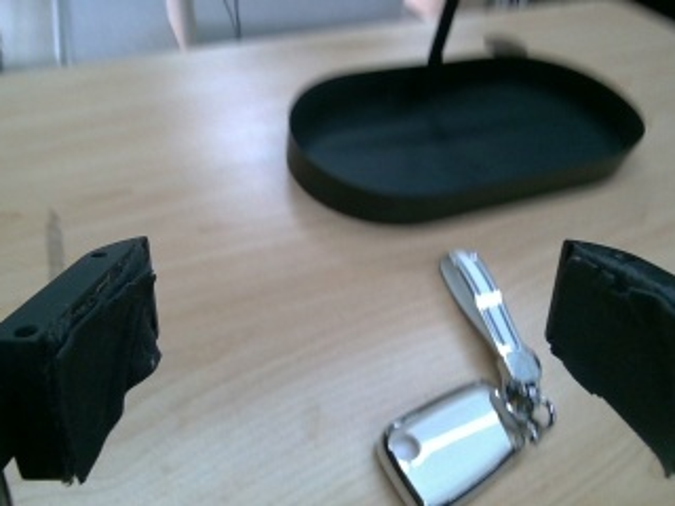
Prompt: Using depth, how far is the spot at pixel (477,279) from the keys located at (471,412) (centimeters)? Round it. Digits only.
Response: 8

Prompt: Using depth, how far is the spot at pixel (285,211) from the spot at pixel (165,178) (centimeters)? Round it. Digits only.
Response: 9

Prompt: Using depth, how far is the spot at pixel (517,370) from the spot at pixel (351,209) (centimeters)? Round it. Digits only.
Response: 14

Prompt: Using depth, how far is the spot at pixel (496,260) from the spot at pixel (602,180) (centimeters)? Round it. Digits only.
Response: 14

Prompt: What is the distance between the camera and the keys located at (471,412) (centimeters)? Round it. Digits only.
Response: 22

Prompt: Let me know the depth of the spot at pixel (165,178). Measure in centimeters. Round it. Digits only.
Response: 32

